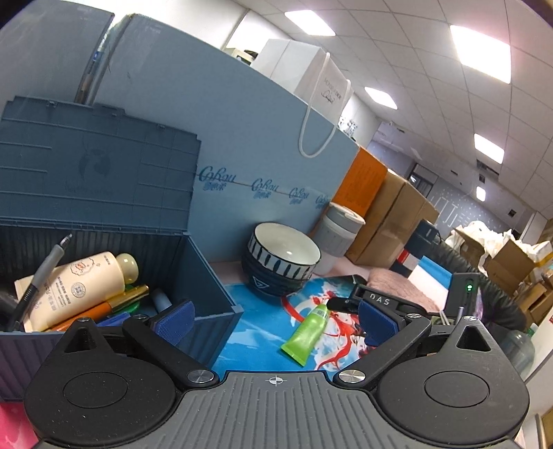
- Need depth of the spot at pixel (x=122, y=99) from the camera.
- 171 mm
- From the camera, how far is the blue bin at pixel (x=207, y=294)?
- 217 mm
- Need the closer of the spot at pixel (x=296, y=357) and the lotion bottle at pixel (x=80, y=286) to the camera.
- the lotion bottle at pixel (x=80, y=286)
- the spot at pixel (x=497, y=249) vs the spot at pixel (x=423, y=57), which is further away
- the spot at pixel (x=423, y=57)
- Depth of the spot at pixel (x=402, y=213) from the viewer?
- 689 mm
